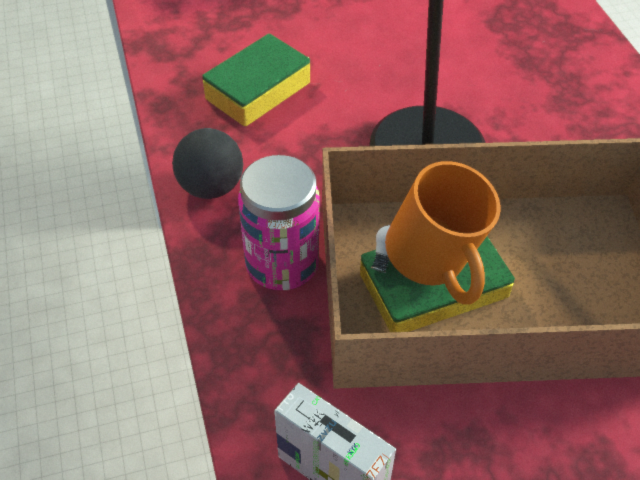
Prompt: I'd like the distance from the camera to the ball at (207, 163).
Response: About 74.9 cm.

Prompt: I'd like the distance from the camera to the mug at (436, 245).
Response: About 62.7 cm.

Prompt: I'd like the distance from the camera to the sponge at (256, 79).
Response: About 85.7 cm.

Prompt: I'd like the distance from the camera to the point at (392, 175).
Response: About 76.4 cm.

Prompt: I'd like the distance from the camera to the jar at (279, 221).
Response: About 65.8 cm.

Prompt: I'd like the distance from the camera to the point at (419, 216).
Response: About 62.0 cm.

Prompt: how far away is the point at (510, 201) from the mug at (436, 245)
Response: I get 19.7 cm.

